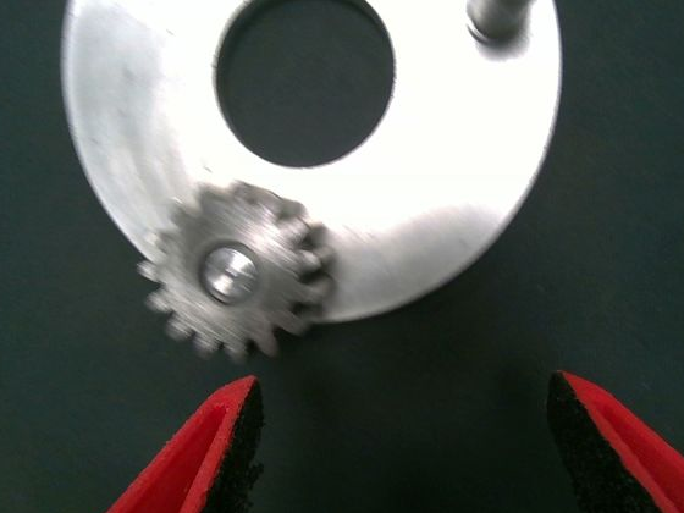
the small silvery toothed spur gear width across ... 3.8 centimeters
camera depth of the small silvery toothed spur gear ... 11.1 centimeters
distance between the round silver disc located at (419, 199) and the small silvery toothed spur gear located at (237, 269) ... 5.3 centimeters
